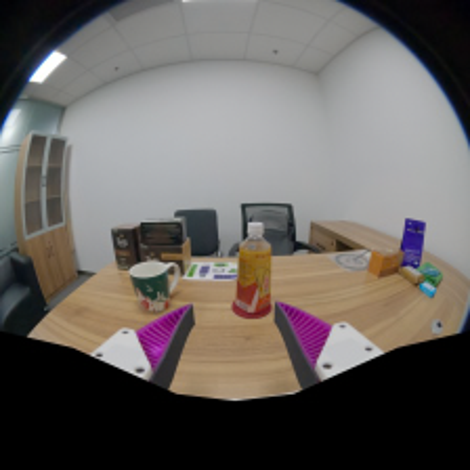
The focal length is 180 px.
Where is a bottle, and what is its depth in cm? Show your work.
Location: (254, 273)
Endpoints: (238, 268), (269, 272)
Apparent size = sqrt((269 - 238)^2 + (272 - 268)^2) = 31 px
Real size: about 5.8 cm
Distance = focal length * real size / apparent size = 180 * 5.8 / 31 = 33.7 cm
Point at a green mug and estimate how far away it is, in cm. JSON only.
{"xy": [152, 284], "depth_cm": 32.2}
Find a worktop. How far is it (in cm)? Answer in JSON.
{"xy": [95, 315], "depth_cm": 28.6}
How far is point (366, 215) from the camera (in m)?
1.248
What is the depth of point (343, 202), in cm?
157.0
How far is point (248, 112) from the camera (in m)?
1.478
